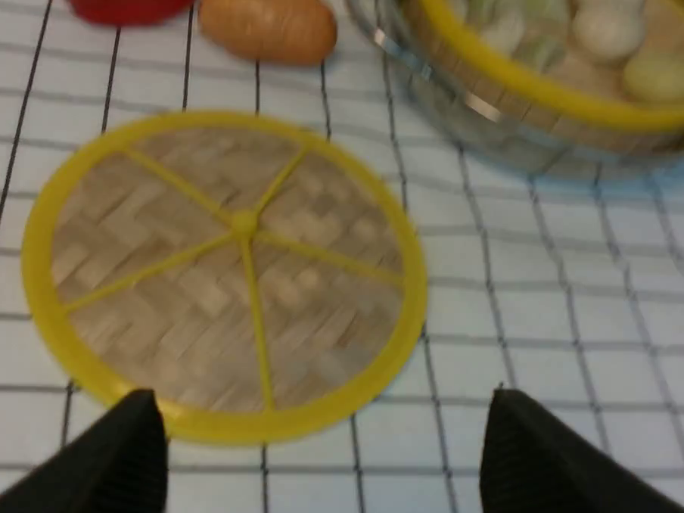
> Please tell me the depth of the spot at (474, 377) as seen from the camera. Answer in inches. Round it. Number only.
14
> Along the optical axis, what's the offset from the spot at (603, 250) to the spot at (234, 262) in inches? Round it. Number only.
-4
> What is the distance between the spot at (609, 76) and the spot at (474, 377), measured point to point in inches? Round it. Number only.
8
